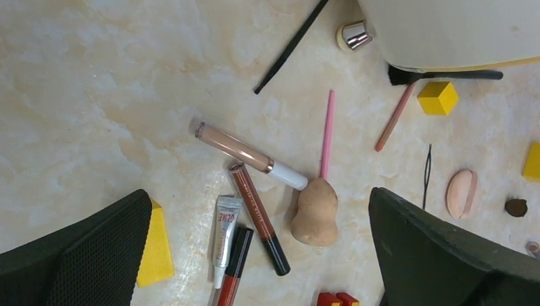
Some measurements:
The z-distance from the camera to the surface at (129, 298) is 12 cm.
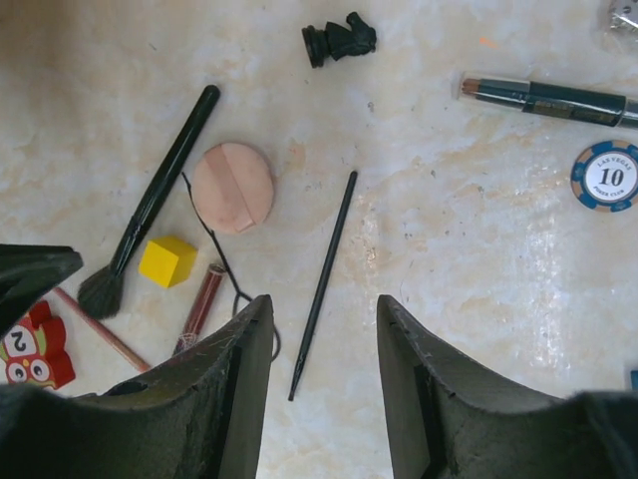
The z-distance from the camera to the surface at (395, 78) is 26 cm.
